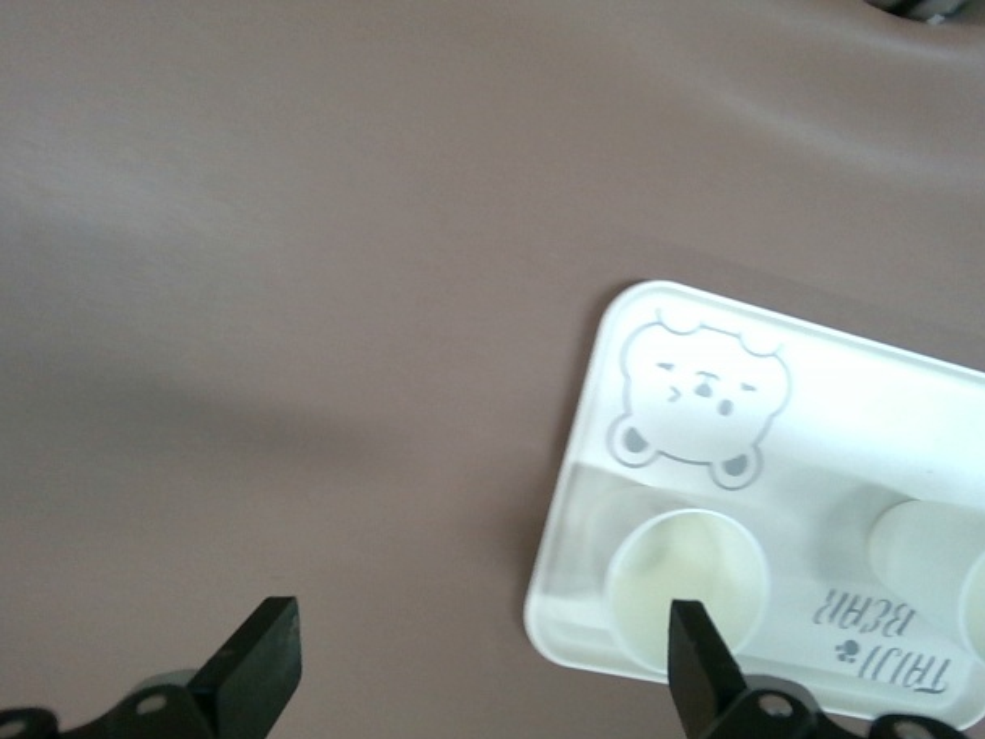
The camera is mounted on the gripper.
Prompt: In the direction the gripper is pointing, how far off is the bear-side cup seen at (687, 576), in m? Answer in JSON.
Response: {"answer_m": 0.186}

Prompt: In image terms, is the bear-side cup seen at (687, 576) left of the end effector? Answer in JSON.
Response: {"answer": false}

